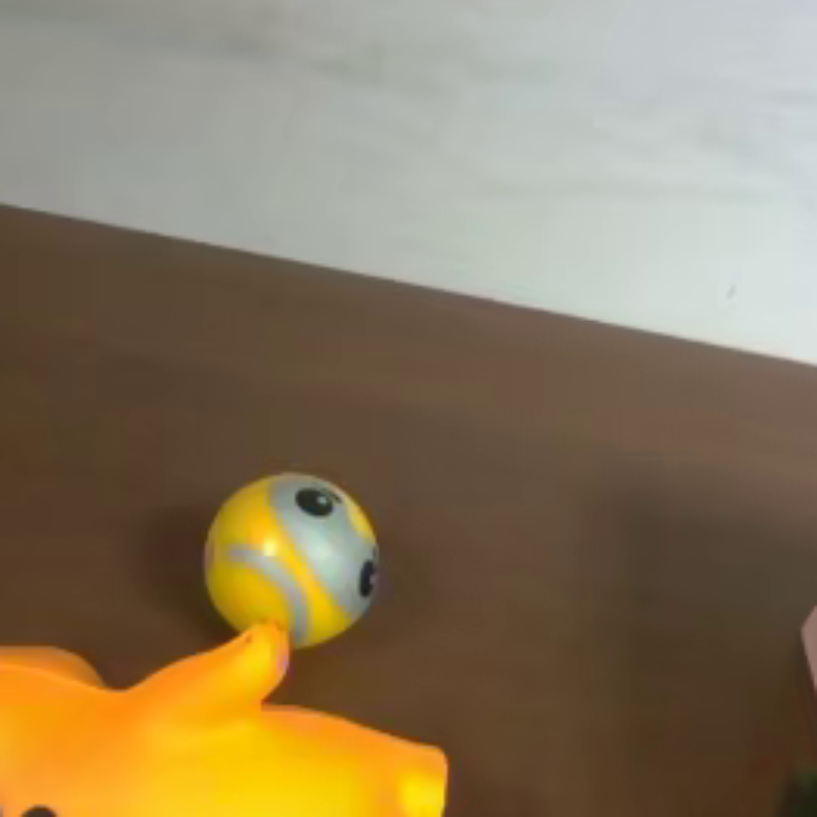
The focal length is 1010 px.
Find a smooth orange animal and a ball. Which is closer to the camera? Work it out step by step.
Smooth orange animal: pixel (181, 812), depth ~ 21.5 cm
Ball: pixel (290, 545), depth ~ 30.7 cm
Comparison: 21.5 < 30.7
Closer: smooth orange animal
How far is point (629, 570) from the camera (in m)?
0.403
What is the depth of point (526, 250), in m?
0.589
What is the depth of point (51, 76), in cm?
58.7
